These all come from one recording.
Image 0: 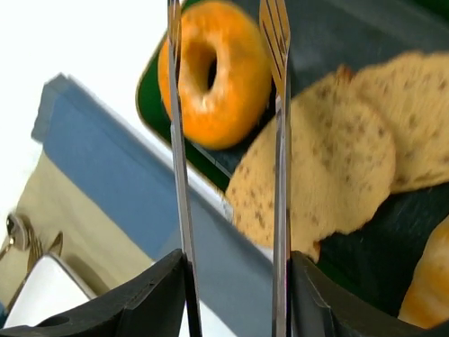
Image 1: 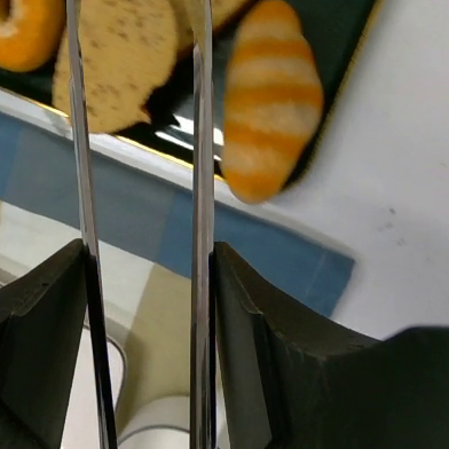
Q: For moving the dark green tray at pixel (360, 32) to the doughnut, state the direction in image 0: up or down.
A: down
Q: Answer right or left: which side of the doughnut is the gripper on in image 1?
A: right
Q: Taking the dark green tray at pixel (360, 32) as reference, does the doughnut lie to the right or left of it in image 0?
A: left
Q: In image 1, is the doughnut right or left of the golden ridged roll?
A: left
